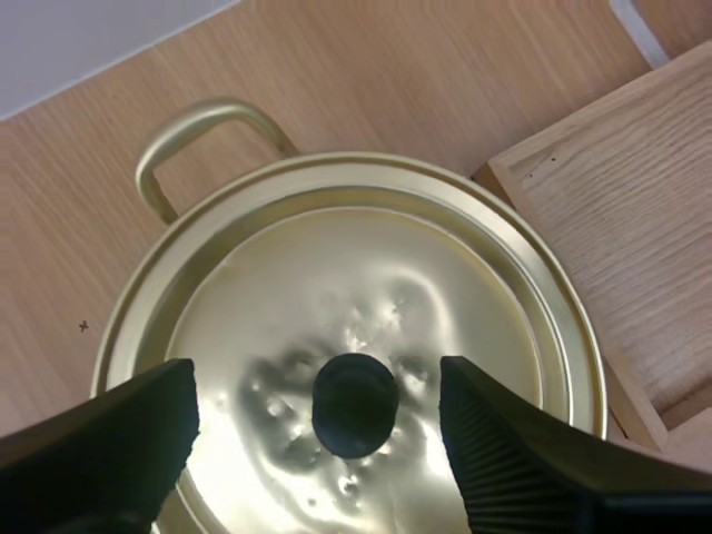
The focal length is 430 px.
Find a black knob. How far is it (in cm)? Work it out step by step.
Position in the image: (353, 402)
Edge pixels: (356, 353), (356, 458)
Size in pixels = 458 − 353 = 105 px
True size ≈ 3.0 cm
Depth = focal length × true size ÷ size in pixels = 430 × 3.0 ÷ 105 = 12.3 cm
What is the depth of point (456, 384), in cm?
10.4
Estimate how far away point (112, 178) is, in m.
0.225
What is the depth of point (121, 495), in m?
0.081
